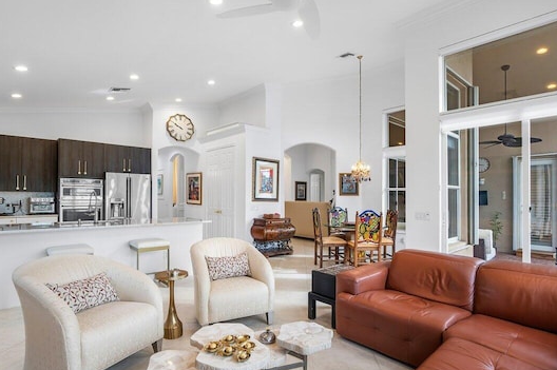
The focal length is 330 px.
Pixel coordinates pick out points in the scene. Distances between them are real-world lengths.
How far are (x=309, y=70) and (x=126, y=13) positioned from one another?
3299 mm

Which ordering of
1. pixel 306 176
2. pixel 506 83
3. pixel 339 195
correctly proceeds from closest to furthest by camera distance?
pixel 506 83 < pixel 339 195 < pixel 306 176

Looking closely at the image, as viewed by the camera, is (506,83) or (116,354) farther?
(506,83)

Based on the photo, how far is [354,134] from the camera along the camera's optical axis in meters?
6.68

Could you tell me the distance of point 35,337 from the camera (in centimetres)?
220

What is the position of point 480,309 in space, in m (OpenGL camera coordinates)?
(1.52, -0.94, -2.37)

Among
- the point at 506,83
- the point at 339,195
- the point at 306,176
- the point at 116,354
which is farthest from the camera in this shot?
the point at 306,176

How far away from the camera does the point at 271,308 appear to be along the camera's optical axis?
3.19 metres

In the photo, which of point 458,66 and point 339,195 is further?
point 339,195

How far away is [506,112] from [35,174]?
8.12m

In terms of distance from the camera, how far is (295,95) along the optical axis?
7287mm

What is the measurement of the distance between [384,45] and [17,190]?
7.27 metres

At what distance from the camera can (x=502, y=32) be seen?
3.54 metres

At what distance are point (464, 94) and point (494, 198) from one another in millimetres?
3497

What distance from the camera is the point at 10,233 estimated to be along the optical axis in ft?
12.2

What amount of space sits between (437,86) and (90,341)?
431 cm

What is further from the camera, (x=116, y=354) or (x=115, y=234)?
(x=115, y=234)

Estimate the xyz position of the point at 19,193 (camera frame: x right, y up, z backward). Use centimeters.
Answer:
(-520, -18, -700)

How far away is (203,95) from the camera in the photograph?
764 centimetres

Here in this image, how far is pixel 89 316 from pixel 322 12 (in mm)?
4048

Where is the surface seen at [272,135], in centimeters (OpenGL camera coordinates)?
(-11, 107, -725)

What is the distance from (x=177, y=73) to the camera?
6184 millimetres

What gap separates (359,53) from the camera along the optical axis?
556cm
